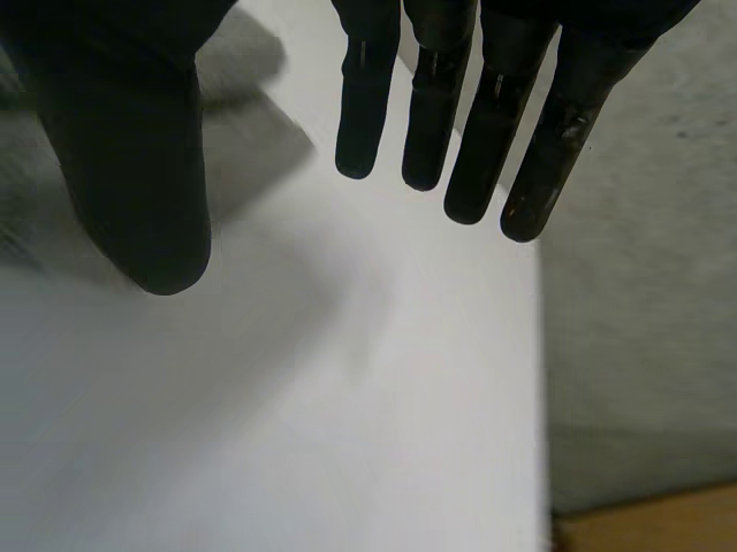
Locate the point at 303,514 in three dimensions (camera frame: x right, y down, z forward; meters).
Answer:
(-0.026, 0.103, 0.191)

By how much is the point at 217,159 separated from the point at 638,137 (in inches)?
22.02

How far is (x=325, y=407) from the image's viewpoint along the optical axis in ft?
0.71

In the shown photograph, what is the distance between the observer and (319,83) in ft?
1.18

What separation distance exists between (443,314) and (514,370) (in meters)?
0.11

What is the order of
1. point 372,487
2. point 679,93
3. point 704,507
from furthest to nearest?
point 704,507 > point 679,93 > point 372,487

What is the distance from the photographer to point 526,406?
1.267 feet

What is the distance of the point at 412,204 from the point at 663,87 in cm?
39.8

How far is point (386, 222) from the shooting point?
0.32m

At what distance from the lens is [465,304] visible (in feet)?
1.18

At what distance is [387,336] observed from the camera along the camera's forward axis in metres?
0.27

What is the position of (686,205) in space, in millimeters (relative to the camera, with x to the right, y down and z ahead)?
(425, -88, 592)

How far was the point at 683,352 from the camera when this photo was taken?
0.69 m

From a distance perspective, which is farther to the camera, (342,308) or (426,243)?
(426,243)

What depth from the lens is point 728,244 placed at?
1.962 ft

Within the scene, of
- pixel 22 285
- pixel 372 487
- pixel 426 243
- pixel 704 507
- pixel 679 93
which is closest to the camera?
pixel 22 285

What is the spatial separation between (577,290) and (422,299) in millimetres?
476

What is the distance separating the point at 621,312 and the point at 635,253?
0.327 ft

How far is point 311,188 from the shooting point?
0.27 m

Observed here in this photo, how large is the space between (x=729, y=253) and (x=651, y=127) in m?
0.21

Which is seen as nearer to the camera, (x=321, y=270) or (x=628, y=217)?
(x=321, y=270)

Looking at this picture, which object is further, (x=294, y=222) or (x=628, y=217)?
(x=628, y=217)

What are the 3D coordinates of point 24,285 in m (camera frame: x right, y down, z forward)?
(-0.107, 0.004, 0.142)
